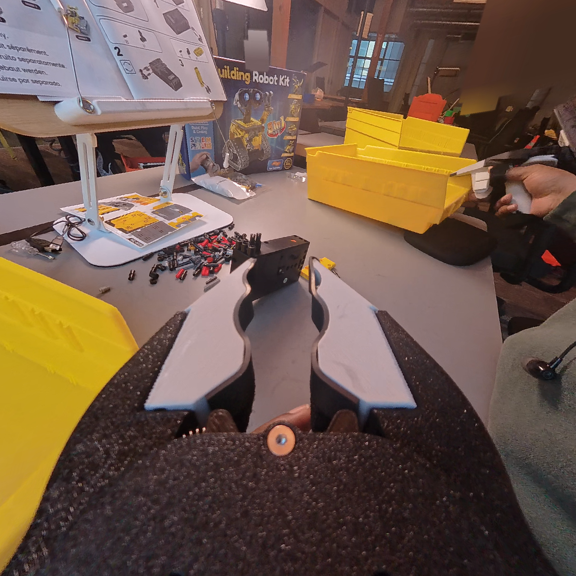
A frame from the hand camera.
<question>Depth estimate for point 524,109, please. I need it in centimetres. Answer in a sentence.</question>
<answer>From where the picture was taken, point 524,109 is about 296.9 cm away.</answer>
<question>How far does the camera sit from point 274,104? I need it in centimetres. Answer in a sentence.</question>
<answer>The distance from the camera to point 274,104 is 58.3 cm.</answer>
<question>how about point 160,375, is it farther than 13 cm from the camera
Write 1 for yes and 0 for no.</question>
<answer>0</answer>
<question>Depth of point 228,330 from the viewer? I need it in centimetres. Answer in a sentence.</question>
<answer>The z-distance from the camera to point 228,330 is 8.6 cm.</answer>
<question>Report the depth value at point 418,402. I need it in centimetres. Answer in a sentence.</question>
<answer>Looking through the camera, point 418,402 is about 6.4 cm away.</answer>
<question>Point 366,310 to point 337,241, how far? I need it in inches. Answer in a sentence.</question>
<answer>The direct distance between point 366,310 and point 337,241 works out to 13.6 in.</answer>
